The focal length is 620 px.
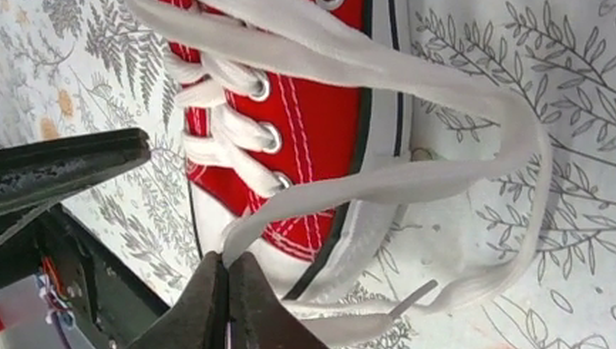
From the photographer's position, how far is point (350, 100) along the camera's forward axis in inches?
6.69

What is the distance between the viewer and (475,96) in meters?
0.15

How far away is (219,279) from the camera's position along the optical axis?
0.392 ft

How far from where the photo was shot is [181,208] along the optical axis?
32.7 centimetres

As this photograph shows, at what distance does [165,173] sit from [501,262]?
0.19 metres

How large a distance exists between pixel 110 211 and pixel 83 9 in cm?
13.7

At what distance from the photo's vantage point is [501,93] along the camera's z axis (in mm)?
157

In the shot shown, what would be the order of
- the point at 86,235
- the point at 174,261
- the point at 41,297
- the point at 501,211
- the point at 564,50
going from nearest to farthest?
the point at 564,50 → the point at 501,211 → the point at 174,261 → the point at 86,235 → the point at 41,297

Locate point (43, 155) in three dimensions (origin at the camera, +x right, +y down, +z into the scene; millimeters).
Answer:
(-54, -4, 120)

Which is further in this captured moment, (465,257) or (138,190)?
(138,190)

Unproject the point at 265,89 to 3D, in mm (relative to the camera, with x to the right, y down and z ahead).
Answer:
(-12, -23, 167)

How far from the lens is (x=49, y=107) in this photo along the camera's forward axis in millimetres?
420

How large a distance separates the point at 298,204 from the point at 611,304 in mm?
94

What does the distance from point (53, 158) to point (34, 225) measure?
420 mm

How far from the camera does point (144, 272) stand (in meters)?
0.39

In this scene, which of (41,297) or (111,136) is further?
(41,297)

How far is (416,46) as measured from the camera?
0.19 m

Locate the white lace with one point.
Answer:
(337, 39)
